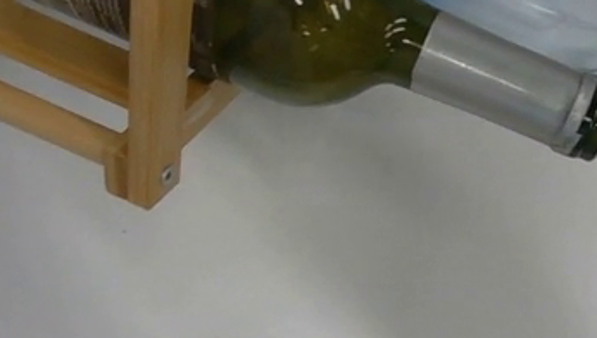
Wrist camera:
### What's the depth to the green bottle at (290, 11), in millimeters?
Around 252 mm.

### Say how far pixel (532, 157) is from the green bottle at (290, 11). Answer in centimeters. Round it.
My estimate is 20 cm.

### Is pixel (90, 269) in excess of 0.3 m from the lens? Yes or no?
Yes.

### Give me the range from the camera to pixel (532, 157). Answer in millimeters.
About 393 mm from the camera.

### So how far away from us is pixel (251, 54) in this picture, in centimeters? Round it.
Approximately 26 cm.

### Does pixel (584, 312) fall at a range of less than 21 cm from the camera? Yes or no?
No.

